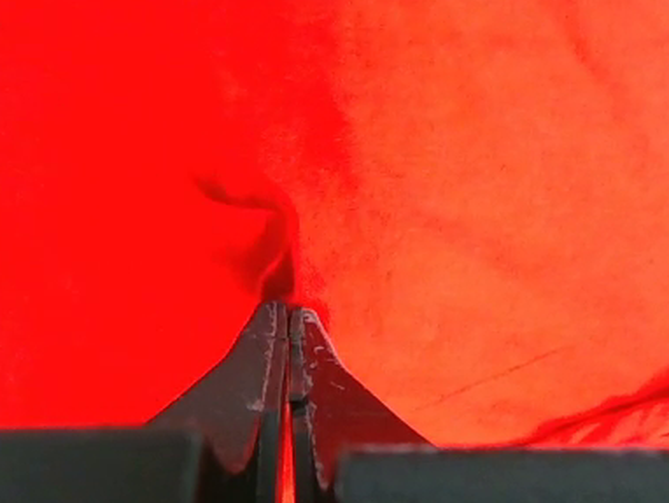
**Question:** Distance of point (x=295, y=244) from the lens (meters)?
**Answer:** approximately 0.200m

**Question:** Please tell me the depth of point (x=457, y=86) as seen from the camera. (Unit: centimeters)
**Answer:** approximately 21.1cm

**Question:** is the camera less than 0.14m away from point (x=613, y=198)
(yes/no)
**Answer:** no

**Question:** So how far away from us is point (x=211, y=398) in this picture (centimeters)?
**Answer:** approximately 9.2cm

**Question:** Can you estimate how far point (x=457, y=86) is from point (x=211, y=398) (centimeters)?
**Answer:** approximately 14.9cm

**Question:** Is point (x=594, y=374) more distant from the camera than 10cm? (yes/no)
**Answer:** yes

